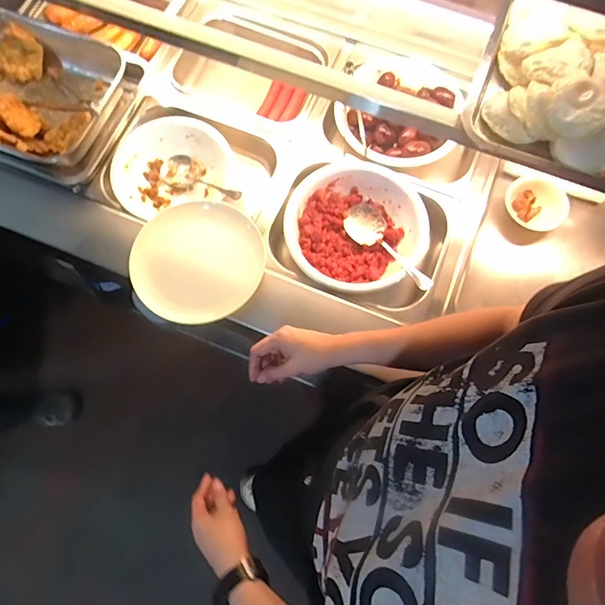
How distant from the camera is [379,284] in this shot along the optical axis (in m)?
0.75

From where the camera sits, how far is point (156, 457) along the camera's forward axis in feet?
4.91

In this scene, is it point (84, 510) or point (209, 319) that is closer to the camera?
point (209, 319)

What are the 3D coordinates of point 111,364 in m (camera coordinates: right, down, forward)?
(-0.650, 0.209, 1.435)

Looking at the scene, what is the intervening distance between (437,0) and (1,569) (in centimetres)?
184.0

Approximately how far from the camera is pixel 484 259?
1098 millimetres

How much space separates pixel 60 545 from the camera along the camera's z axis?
1.38 m

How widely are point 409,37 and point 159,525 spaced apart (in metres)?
1.61

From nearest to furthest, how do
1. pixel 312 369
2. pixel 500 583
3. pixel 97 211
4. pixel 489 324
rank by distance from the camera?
pixel 500 583 < pixel 489 324 < pixel 312 369 < pixel 97 211

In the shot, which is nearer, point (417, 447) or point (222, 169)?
point (417, 447)

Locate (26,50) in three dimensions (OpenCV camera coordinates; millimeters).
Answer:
(-543, -497, 833)

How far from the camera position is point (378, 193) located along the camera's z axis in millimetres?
810

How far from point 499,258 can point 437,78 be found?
1.501 feet

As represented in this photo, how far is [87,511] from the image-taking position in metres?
1.43

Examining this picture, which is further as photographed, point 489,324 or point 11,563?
point 11,563

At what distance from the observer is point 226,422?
149.6 cm

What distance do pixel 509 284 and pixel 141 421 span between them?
1.26 m

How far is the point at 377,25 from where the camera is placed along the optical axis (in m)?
0.92

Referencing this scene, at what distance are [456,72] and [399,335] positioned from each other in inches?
24.71

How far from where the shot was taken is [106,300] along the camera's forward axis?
4.525ft

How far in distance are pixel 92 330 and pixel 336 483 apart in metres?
1.23

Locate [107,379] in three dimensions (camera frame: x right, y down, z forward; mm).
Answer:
(-667, 265, 1446)

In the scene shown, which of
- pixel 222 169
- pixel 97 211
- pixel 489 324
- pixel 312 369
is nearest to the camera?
pixel 489 324
